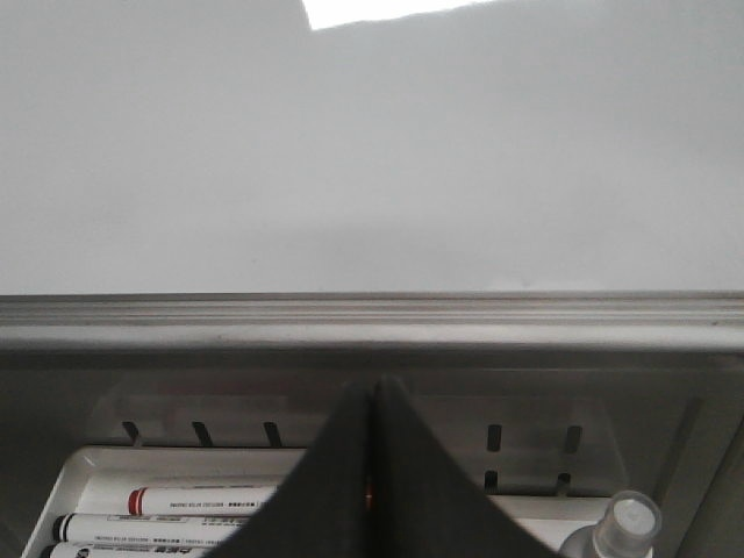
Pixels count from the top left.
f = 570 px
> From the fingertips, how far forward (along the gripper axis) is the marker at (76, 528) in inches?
5.4
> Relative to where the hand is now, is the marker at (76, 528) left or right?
left
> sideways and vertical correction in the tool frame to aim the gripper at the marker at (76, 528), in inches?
6.2 to the left, 6.4 down
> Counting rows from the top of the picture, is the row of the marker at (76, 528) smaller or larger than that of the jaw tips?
larger
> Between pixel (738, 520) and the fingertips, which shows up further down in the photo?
pixel (738, 520)
